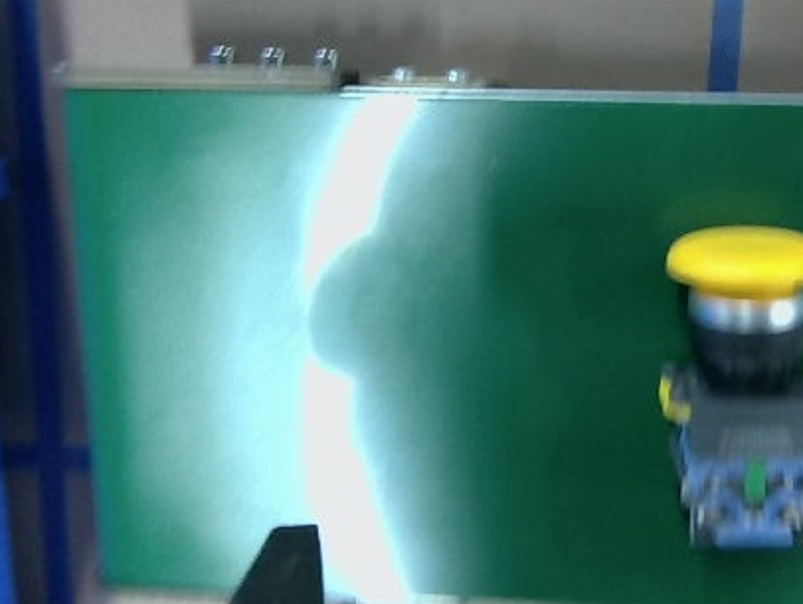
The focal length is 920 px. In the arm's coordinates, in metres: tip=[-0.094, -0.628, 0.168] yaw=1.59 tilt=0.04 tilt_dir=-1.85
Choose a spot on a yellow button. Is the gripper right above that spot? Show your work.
Yellow button: at (720, 260)
Going straight down, the gripper lands at: (598, 382)
Error right in the picture ≈ 0.033 m
Error up in the picture ≈ 0.036 m
Picture right, in the arm's axes = (cos(yaw), sin(yaw)) = (cos(1.59), sin(1.59)) = (-0.019, 1.000)
Picture up, in the arm's axes = (-sin(yaw), cos(yaw)) = (-1.000, -0.019)
Move = error right · picture right + error up · picture up = 0.033 · (-0.019, 1.000) + 0.036 · (-1.000, -0.019) = (-0.037, 0.032) m
New position = tip + move = (-0.094, -0.628) + (-0.037, 0.032) = (-0.131, -0.596) m
Distance to move = √((-0.037)² + 0.032²) = 0.049 m
Lined up (within 0.02 m)? 0.049 ≥ 0.02, so no
